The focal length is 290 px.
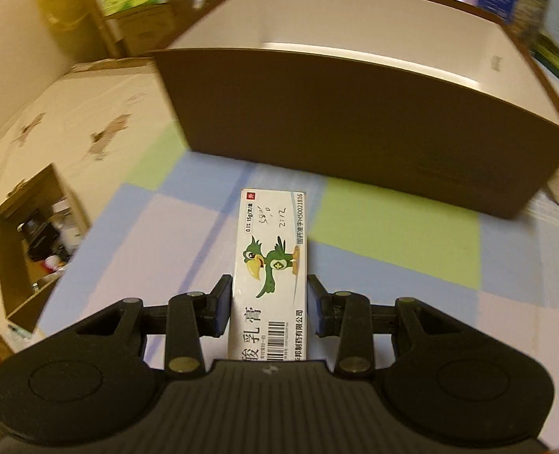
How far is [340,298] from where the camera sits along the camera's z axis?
103 millimetres

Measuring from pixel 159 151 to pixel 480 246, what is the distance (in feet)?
1.040

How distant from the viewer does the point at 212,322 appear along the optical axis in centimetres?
10.1

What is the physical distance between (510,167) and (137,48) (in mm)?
1236

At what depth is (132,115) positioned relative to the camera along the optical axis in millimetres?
747

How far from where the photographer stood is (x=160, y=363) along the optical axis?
171 mm

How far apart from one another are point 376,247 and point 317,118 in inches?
4.10

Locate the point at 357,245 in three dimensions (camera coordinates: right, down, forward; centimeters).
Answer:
(5.8, 1.4, 21.3)

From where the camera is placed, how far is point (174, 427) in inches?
1.66

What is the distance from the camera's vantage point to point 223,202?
0.787 feet

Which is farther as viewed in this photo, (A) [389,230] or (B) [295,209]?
(A) [389,230]

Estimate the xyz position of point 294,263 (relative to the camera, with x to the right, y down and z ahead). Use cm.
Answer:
(0.8, 1.8, 14.6)

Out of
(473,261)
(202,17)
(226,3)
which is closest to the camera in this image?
(473,261)

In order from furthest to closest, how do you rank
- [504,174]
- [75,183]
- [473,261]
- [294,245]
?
[75,183] → [473,261] → [504,174] → [294,245]

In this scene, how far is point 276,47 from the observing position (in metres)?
0.365

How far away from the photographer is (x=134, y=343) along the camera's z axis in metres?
0.073

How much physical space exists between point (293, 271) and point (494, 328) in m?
0.168

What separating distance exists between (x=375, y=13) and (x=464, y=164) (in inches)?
9.80

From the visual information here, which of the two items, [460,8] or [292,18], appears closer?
[460,8]

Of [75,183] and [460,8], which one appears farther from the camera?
[75,183]

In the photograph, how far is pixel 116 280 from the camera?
20.7 cm

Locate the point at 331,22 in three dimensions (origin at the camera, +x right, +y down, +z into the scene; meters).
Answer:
(0.072, -0.273, 0.318)

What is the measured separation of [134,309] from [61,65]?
1.605 meters
